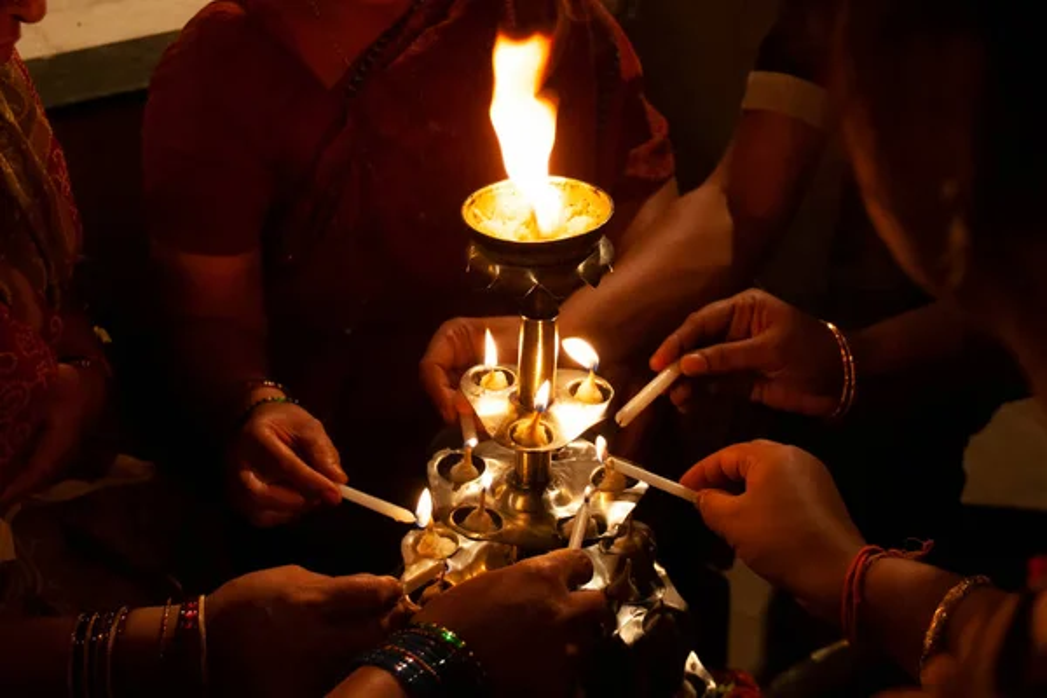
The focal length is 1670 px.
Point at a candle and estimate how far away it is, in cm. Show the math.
Location: (653, 480)
Edge pixels: (608, 459), (697, 498)
Size in the image = sqrt((697 - 608)**2 + (498 - 459)**2) = 97 px
Real size ~ 5.6 cm
Distance from the camera = focal length * real size / size in the image = 1670 * 5.6 / 97 = 96.4 cm
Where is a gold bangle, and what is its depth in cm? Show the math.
Location: (946, 615)
Edge pixels: (920, 672), (979, 574)
Size in the image = sqrt((979 - 920)**2 + (672 - 574)**2) = 114 px
Real size ~ 6.3 cm
Distance from the camera = focal length * real size / size in the image = 1670 * 6.3 / 114 = 92.3 cm
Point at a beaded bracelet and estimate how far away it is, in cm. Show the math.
Location: (847, 374)
Edge pixels: (834, 325), (847, 412)
Size in the image = sqrt((847 - 834)**2 + (412 - 325)**2) = 88 px
Real size ~ 6.3 cm
Distance from the camera = focal length * real size / size in the image = 1670 * 6.3 / 88 = 119.6 cm
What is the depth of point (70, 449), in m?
1.204
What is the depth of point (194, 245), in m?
1.256
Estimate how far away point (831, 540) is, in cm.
100.5
